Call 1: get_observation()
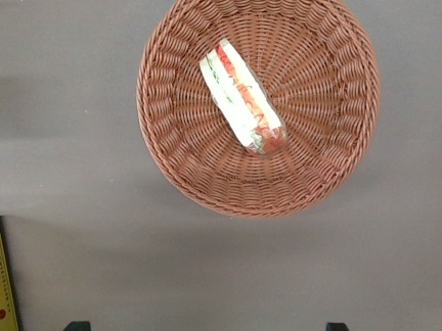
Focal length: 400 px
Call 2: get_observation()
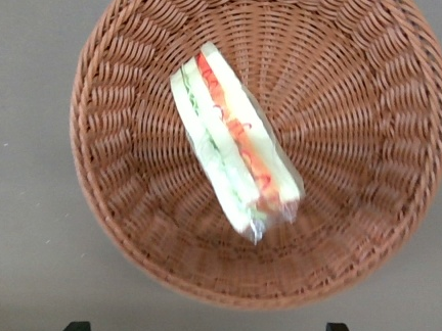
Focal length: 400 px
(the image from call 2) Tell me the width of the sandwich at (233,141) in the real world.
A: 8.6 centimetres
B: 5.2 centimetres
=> B
